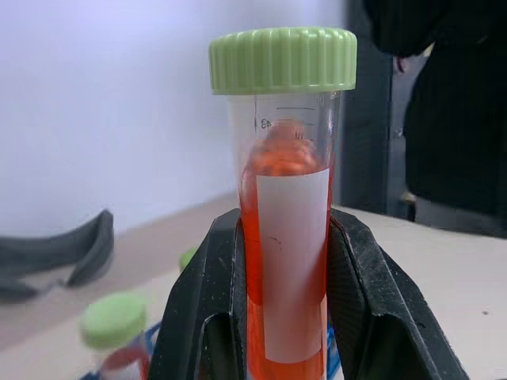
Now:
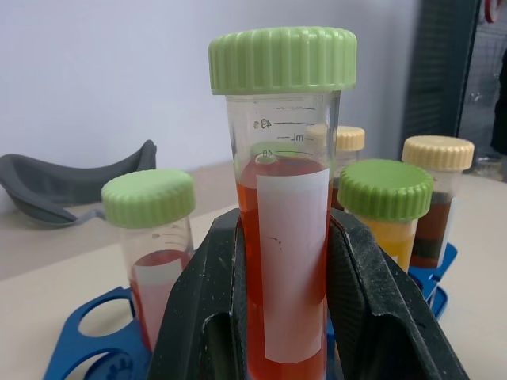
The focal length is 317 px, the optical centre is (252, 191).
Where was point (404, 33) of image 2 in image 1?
hidden
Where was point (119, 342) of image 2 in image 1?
out of view
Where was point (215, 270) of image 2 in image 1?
on the gripper
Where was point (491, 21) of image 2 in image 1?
[403, 71]
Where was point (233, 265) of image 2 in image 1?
on the gripper
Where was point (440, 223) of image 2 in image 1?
hidden
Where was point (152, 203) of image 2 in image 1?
[114, 325]
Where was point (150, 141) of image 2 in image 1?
[106, 211]
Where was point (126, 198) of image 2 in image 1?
[94, 325]
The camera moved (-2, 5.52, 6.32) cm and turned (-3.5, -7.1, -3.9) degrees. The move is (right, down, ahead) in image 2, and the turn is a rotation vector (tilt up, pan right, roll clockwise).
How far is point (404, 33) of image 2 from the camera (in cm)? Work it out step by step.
Match in image 1: hidden, so can't triangulate
Depth by eye ≈ 86.8 cm
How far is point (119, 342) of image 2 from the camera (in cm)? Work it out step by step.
Match in image 1: out of view, so can't triangulate
Depth by eye ≈ 15.4 cm
